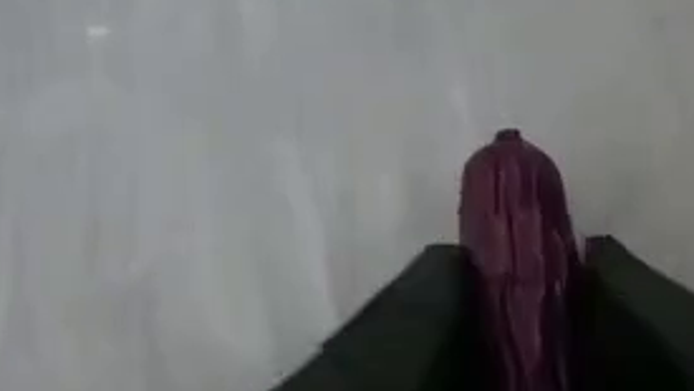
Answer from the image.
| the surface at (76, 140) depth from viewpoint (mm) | 127 |
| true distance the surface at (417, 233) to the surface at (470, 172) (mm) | 18 |
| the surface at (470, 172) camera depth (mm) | 97 |
